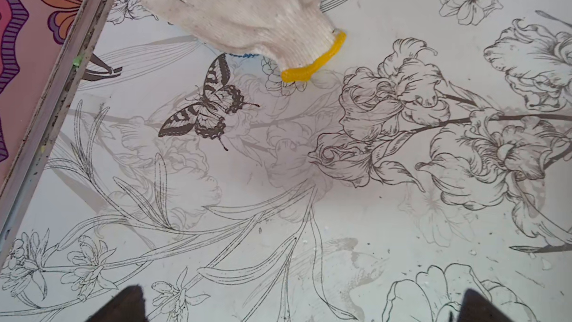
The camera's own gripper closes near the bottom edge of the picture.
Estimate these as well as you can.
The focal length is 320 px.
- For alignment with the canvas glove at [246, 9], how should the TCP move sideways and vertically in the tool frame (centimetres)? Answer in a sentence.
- You'd go 5.4 centimeters to the left and 4.6 centimeters up.
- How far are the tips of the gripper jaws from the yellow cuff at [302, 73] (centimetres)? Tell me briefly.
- Approximately 19.6 centimeters.
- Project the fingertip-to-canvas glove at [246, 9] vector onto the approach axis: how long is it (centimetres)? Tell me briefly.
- Roughly 25.7 centimeters ahead of the tips.
